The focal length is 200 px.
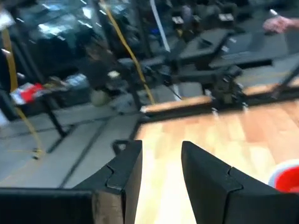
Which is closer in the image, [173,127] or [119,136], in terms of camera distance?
[173,127]

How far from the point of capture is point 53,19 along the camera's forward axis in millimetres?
3012

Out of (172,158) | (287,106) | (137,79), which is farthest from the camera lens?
(137,79)

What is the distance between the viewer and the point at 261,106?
72.4 centimetres

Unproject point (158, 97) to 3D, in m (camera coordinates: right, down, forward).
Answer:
(0.106, -0.176, 2.438)

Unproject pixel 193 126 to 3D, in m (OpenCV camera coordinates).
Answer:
(0.157, 0.053, 0.731)

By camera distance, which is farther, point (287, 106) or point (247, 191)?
point (287, 106)

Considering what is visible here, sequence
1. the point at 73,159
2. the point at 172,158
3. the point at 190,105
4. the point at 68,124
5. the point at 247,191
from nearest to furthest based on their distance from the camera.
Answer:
the point at 247,191 → the point at 172,158 → the point at 190,105 → the point at 73,159 → the point at 68,124

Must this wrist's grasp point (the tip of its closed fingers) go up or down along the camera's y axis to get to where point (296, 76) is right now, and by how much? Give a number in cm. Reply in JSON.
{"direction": "up", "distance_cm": 13.8}

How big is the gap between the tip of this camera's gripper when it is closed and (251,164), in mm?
482

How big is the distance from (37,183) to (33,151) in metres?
0.764

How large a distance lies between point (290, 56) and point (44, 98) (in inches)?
79.82

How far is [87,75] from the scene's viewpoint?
2126 millimetres

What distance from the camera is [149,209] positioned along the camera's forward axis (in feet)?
1.553

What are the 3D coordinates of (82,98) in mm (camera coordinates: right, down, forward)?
(-1210, -241, 3599)

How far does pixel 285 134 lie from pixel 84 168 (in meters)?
1.720

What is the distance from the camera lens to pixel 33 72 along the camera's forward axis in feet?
10.166

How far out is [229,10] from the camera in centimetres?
55.6

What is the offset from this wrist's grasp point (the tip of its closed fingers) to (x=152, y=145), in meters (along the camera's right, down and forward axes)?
(0.005, 0.095, 0.589)

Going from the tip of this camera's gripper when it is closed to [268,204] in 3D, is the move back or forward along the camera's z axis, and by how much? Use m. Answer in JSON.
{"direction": "back", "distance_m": 0.066}

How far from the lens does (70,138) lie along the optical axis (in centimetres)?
255.7

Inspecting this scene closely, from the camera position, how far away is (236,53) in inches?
43.19

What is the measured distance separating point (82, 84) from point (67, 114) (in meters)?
1.552

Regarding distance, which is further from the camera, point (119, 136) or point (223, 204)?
point (119, 136)

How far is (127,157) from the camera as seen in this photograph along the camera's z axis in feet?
0.268

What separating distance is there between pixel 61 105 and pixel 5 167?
1559mm

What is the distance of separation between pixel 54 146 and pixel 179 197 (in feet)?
7.775
